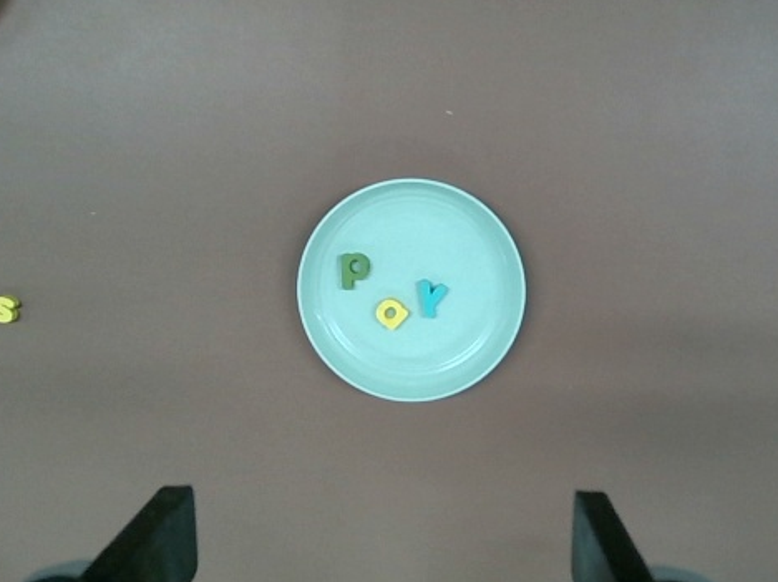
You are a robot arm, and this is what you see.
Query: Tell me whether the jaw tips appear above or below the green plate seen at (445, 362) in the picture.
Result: below
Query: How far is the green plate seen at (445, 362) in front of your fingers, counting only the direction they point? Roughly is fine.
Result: about 42 centimeters
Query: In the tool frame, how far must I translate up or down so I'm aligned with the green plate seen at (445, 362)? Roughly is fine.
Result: 7 centimeters down
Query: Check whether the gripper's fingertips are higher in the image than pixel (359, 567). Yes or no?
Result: yes
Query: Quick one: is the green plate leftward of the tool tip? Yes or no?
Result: no
